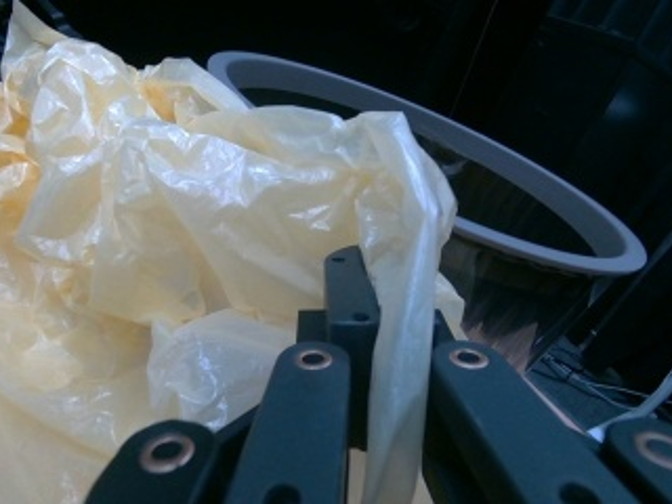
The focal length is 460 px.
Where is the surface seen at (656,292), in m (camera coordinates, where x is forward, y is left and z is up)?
(1.873, -1.294, -0.165)

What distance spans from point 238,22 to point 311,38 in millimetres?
226

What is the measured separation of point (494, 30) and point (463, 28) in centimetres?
10.1

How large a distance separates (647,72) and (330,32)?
983 mm

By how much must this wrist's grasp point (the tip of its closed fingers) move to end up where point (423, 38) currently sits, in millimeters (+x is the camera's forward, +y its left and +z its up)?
(1335, -270, 681)

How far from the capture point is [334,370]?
68mm

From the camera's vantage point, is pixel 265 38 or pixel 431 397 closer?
pixel 431 397

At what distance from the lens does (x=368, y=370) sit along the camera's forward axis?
0.080m

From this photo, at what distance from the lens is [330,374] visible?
0.221 feet

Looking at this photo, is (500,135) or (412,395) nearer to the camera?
(412,395)

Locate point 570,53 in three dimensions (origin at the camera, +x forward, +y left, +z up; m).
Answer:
(1.406, -0.714, 0.607)

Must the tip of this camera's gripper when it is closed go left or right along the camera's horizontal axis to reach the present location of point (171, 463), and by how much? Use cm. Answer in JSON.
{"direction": "left", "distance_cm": 2.5}

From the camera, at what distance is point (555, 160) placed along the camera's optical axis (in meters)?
1.475

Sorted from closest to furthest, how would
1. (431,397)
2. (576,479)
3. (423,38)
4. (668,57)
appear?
(576,479) → (431,397) → (423,38) → (668,57)

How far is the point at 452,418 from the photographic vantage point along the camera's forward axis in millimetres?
64

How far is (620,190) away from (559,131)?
0.700m

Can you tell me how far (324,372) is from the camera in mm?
68

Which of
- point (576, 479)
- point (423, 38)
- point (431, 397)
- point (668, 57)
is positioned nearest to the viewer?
point (576, 479)

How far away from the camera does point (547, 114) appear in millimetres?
1469

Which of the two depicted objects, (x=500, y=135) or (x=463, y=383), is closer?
(x=463, y=383)

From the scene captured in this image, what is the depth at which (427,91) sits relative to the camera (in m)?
1.474

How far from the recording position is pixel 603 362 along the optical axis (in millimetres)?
2036

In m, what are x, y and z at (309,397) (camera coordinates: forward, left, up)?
(0.062, 0.004, -0.020)

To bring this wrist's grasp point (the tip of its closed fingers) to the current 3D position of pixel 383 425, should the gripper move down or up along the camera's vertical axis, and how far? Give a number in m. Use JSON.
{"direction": "down", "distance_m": 0.021}

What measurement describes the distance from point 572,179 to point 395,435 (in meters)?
1.703

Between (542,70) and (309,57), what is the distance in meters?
0.743

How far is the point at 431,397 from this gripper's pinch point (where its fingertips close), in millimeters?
45
